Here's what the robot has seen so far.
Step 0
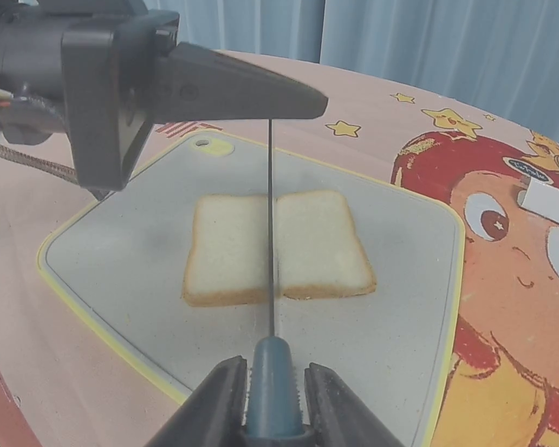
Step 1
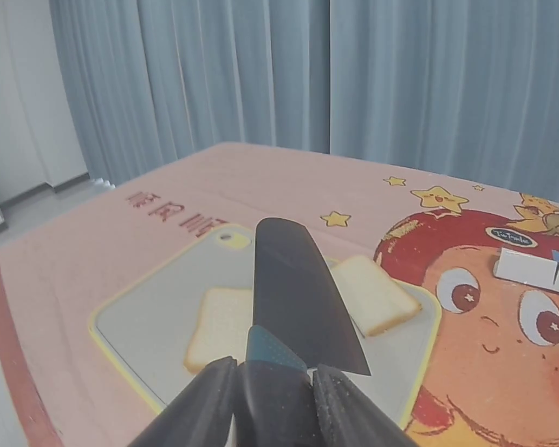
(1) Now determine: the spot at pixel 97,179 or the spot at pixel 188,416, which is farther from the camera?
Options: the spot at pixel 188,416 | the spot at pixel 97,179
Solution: the spot at pixel 97,179
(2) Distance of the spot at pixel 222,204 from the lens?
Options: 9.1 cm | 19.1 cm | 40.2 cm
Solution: 40.2 cm
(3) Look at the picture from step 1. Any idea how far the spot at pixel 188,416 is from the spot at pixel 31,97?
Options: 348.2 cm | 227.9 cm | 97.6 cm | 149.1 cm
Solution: 348.2 cm
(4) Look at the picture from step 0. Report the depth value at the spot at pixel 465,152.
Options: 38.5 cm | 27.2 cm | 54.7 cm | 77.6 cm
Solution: 27.2 cm
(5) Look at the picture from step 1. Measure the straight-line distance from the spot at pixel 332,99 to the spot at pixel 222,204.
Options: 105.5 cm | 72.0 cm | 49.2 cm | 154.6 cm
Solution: 72.0 cm
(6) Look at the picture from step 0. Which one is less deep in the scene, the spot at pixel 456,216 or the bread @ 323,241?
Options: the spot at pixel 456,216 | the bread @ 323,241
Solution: the bread @ 323,241
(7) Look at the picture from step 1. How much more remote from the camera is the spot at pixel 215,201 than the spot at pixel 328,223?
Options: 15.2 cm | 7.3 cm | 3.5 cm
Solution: 7.3 cm
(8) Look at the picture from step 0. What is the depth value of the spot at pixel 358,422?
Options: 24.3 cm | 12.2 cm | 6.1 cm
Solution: 6.1 cm
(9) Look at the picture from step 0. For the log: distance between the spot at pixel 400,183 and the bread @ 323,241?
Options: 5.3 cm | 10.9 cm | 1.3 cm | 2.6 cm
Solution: 10.9 cm
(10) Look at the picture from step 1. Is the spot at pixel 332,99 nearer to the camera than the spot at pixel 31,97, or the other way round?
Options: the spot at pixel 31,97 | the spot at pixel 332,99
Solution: the spot at pixel 332,99
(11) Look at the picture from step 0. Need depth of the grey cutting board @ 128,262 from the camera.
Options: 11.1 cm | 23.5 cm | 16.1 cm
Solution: 16.1 cm
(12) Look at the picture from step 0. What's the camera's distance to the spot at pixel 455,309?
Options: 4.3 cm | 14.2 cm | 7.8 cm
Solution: 14.2 cm
